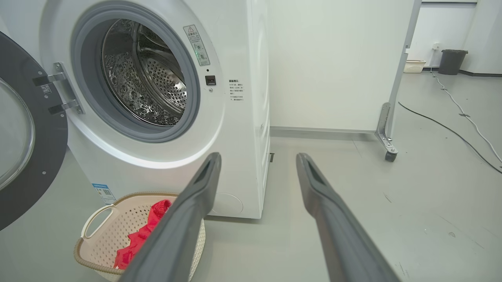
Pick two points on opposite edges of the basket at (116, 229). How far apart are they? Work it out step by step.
Actual span ~ 21.8 cm
Edges: (89, 268), (143, 192)
Span in pixels = sqrt((143 - 89)**2 + (268 - 192)**2) = 93 px
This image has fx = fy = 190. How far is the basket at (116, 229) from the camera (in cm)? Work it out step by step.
Distance from the camera = focal length * actual span / span in pixels = 190 * 21.8 / 93 = 44.5 cm
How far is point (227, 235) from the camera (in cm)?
58.1
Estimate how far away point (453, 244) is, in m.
0.505
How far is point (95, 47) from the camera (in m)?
0.457
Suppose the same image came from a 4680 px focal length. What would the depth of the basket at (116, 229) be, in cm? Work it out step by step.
Distance from the camera = focal length * actual span / span in pixels = 4680 * 21.8 / 93 = 1097.0 cm
